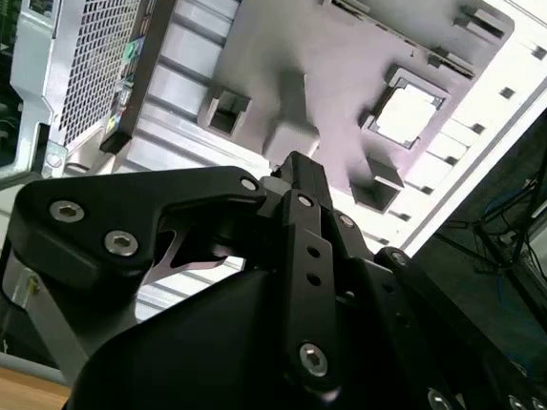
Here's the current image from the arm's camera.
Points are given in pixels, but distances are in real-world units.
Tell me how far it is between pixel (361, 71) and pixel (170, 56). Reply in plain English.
That's roughly 17.4cm.
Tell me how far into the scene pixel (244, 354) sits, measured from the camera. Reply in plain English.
I'd say 6.9cm.
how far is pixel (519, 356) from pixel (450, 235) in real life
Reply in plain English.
About 91.1cm apart.
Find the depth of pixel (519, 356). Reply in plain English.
180.3cm.
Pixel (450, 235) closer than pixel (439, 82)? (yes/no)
No
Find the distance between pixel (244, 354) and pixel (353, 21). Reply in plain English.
I get 31.5cm.
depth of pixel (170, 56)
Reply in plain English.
It's roughly 34.2cm from the lens.
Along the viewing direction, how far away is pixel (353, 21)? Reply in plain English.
It's roughly 31.5cm from the lens.
